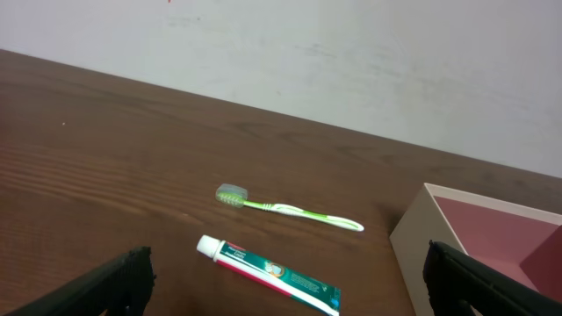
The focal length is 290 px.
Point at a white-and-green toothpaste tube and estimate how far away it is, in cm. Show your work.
Position in the image: (268, 274)
Opposite edges: (266, 285), (276, 263)
Size in pixels = √((276 - 266)² + (285 - 263)²) = 24 px
Real size ≈ 2.2 cm
Distance from the camera = focal length × real size / size in pixels = 290 × 2.2 / 24 = 26.6 cm
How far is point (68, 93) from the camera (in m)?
0.471
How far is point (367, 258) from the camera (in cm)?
33.0
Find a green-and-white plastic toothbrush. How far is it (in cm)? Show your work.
Position in the image: (281, 208)
Opposite edges: (216, 190), (352, 230)
Size in pixels = √((352 - 216)² + (230 - 190)²) = 142 px
Real size ≈ 17.8 cm
Distance from the camera = focal length × real size / size in pixels = 290 × 17.8 / 142 = 36.4 cm
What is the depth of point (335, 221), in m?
0.362
